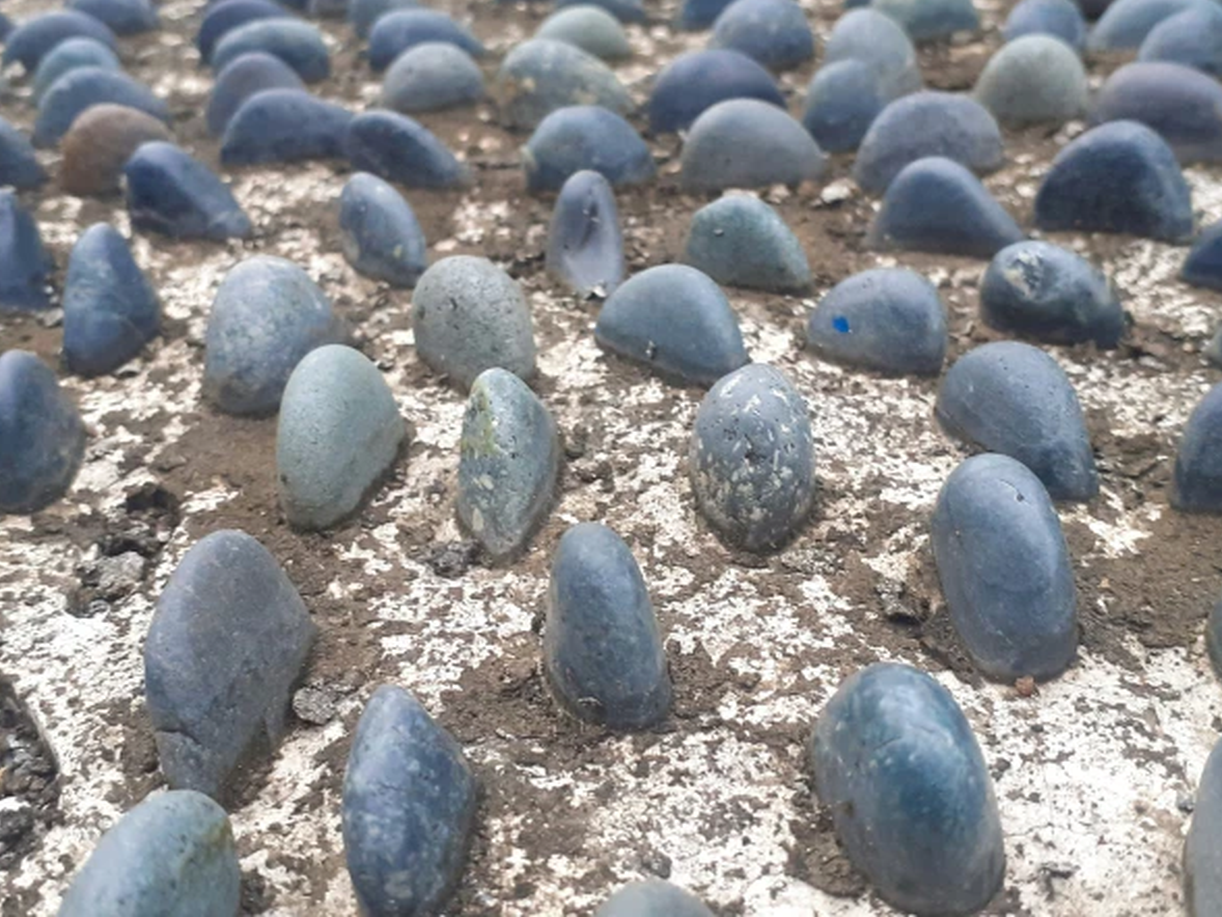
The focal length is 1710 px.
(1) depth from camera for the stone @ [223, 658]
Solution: 338 mm.
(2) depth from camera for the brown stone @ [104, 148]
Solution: 538 mm.
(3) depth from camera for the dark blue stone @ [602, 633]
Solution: 338 mm.
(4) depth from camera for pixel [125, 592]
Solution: 386 mm.
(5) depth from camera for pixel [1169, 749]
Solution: 341 mm.
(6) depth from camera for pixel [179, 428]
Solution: 439 mm.
